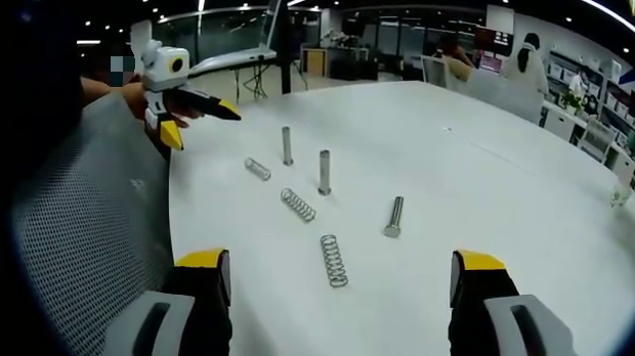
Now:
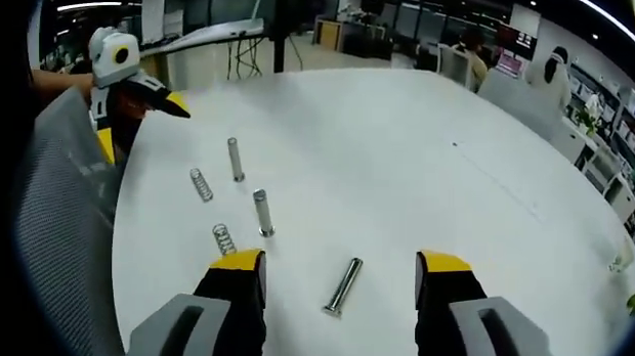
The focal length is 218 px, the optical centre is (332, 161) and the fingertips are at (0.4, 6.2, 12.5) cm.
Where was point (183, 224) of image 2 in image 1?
[249, 198]
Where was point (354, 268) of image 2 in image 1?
[399, 203]
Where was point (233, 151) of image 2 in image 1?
[285, 139]
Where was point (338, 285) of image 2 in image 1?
[391, 214]
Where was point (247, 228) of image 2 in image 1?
[308, 192]
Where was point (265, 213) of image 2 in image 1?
[328, 170]
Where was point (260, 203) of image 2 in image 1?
[326, 159]
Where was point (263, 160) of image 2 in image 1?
[303, 150]
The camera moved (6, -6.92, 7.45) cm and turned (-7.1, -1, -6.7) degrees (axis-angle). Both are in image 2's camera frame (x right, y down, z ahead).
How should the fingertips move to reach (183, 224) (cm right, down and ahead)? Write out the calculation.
Same point in image 1: (249, 198)
Lens distortion: too large to triangulate
Estimated depth ≈ 19.5 cm
Right of the camera ≈ -16.7 cm
Down from the camera ≈ 7.1 cm
Offset = (right, down, depth) - fingertips = (-16.7, 7.1, 19.5) - (0.4, 6.2, 12.5) = (-17.1, 0.9, 7.0) cm
If I closed now, would that point be between the fingertips? no
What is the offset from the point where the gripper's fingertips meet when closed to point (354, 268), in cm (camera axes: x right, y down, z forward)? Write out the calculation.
Same point in image 1: (399, 203)
Lens distortion: too large to triangulate
Estimated depth ≈ 18.1 cm
Right of the camera ≈ 2.0 cm
Down from the camera ≈ 9.8 cm
Offset = (right, down, depth) - fingertips = (2.0, 9.8, 18.1) - (0.4, 6.2, 12.5) = (1.6, 3.6, 5.6) cm
If I closed now, would that point be between the fingertips? no
